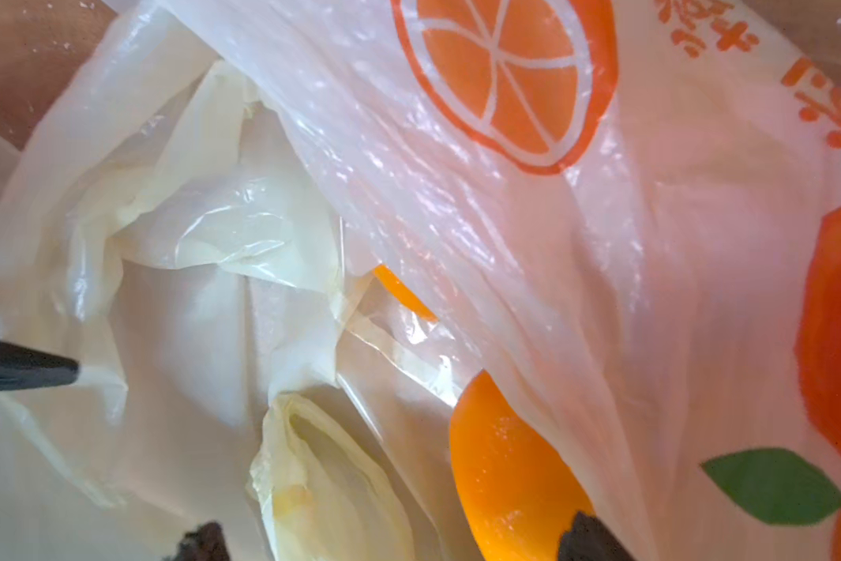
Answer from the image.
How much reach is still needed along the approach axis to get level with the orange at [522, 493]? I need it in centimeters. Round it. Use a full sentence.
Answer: The orange at [522, 493] lies ahead of the gripper tips, along the gripper axis, by 4 centimeters.
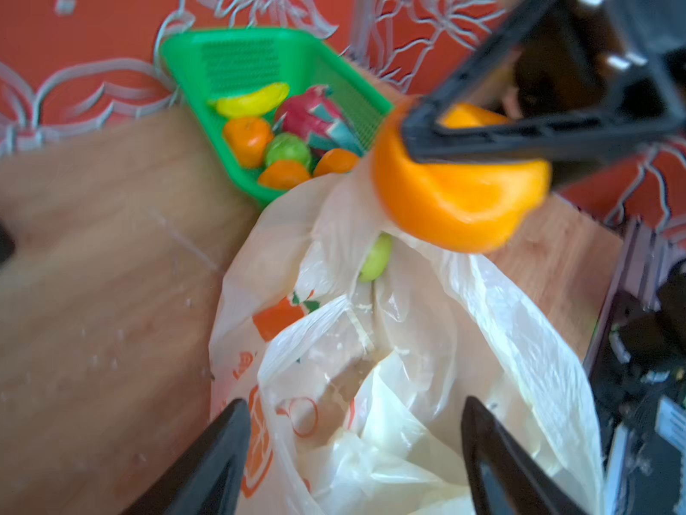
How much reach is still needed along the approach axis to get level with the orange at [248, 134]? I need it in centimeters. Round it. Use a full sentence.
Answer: The orange at [248, 134] lies ahead of the gripper tips, along the gripper axis, by 38 centimeters.
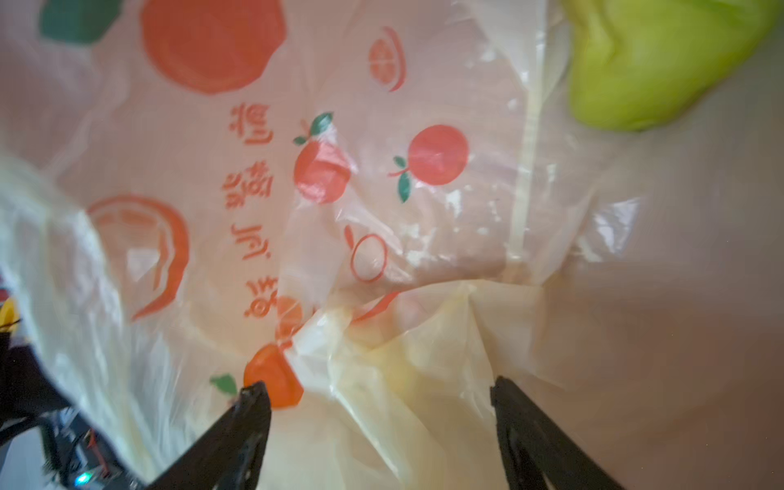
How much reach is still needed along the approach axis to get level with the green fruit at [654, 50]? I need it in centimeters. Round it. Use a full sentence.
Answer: The green fruit at [654, 50] lies ahead of the gripper tips, along the gripper axis, by 7 centimeters.
